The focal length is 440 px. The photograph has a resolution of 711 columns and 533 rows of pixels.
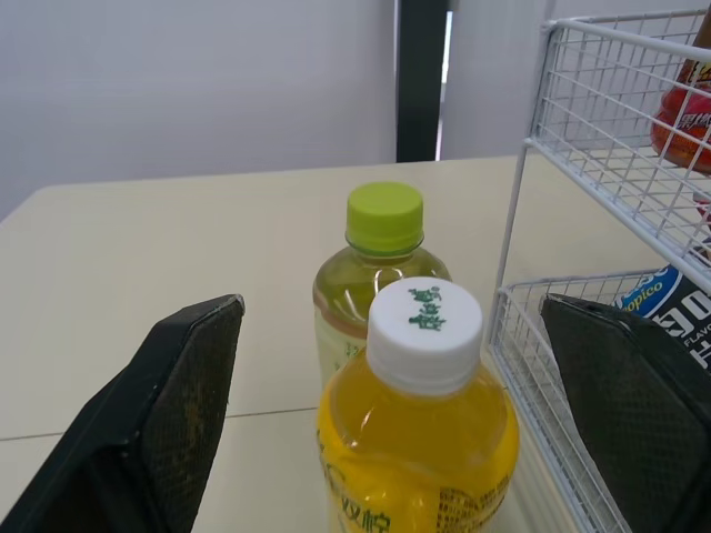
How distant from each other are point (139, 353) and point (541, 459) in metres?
0.244

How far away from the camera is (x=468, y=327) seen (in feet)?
0.344

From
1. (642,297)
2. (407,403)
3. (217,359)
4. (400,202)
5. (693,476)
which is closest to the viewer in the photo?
(693,476)

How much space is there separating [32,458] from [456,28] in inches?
27.39

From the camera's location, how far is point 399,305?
112 millimetres

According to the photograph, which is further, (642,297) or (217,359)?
(642,297)

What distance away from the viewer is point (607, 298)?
30.6 centimetres

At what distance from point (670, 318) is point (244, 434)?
23.7 cm

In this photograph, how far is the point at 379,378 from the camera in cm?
11.2

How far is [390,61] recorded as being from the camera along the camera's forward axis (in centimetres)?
67.6

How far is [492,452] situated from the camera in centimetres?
11.6

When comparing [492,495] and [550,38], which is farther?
[550,38]

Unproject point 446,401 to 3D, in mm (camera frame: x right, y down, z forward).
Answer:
(22, 34, 112)

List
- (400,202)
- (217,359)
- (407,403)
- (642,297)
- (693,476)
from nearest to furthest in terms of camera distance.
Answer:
(693,476)
(217,359)
(407,403)
(400,202)
(642,297)

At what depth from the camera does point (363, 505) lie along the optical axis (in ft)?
0.393

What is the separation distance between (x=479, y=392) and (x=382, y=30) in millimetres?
653

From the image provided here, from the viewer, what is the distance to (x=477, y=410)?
0.117 metres

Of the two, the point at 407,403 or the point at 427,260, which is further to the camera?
the point at 427,260

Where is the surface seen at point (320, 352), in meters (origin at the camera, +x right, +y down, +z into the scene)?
(-0.018, 0.040, 0.203)

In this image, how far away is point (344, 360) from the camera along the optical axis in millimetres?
184

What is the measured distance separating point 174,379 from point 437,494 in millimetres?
81

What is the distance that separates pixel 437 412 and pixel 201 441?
61 mm

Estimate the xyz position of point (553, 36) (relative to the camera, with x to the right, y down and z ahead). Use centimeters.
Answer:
(8.7, -10.3, 19.2)
